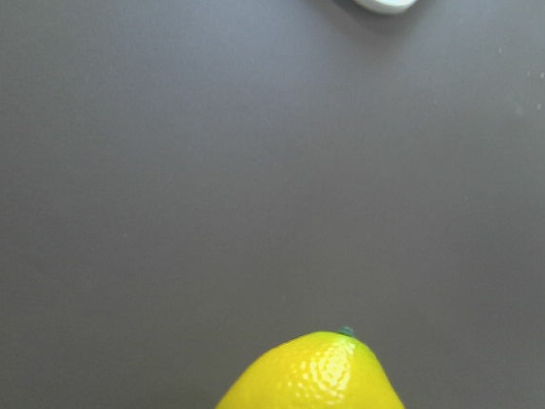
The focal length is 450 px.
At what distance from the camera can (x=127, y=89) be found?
0.762 ft

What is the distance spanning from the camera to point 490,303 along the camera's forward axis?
26.0 cm

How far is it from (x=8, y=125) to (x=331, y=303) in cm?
17.8

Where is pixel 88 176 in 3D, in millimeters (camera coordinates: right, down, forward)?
(-87, -13, 209)

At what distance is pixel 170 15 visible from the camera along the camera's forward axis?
25.8cm

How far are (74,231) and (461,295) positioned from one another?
20.7 centimetres

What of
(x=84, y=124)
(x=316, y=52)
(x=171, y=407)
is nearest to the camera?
(x=171, y=407)

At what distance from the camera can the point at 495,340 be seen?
0.252 m

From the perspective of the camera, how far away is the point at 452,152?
11.54 inches

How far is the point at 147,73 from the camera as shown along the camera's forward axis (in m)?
0.240

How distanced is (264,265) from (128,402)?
8.5 cm

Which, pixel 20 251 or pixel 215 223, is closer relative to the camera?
pixel 20 251

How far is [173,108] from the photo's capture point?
23.7 cm

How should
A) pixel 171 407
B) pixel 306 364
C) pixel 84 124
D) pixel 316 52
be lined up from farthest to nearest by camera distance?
pixel 316 52 > pixel 84 124 > pixel 171 407 > pixel 306 364

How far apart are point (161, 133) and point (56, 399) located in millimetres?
129

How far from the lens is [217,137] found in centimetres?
23.9

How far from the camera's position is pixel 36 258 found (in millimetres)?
190

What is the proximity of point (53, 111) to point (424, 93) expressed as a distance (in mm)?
231

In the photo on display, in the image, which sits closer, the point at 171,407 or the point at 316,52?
the point at 171,407

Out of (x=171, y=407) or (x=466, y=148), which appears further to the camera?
(x=466, y=148)

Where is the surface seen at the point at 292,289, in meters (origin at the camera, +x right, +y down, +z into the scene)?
(0.010, 0.042, 0.223)

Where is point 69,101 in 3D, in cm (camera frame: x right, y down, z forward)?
(-10.1, -5.1, 22.0)

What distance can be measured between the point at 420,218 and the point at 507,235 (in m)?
0.064
